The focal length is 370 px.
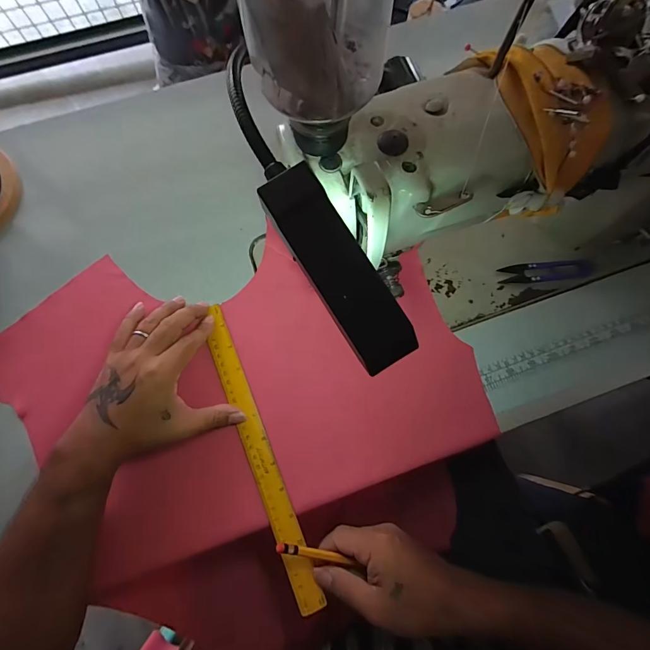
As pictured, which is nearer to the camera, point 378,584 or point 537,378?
point 378,584

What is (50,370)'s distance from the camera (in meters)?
0.384

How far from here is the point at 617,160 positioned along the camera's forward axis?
23.6 centimetres

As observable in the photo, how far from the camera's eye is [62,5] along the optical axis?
1.238 m

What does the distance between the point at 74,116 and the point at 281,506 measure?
1648mm

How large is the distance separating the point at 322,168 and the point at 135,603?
0.432 m

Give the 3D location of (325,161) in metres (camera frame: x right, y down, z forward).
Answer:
(0.001, -0.089, 0.201)

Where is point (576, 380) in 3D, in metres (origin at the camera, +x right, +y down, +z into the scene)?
(0.262, 0.058, 0.385)

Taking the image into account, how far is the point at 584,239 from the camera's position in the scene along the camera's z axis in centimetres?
41.6

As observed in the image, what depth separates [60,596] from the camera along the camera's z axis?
0.990 feet

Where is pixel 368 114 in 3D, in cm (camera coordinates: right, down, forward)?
(2.5, -12.1, 21.3)

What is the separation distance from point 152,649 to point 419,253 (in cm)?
85.9

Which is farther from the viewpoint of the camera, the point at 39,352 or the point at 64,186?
the point at 64,186

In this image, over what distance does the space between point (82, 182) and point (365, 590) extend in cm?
176.1

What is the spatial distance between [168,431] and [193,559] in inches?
6.25

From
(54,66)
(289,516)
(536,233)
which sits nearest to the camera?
(289,516)

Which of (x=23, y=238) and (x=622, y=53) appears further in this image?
(x=23, y=238)

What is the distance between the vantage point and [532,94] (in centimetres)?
20.8

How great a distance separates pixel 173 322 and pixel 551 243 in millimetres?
425

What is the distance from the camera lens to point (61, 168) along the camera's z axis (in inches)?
56.84

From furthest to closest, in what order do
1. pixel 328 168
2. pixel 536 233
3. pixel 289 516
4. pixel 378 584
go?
1. pixel 536 233
2. pixel 289 516
3. pixel 378 584
4. pixel 328 168

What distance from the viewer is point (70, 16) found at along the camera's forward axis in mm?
1270

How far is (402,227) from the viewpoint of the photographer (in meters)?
0.229
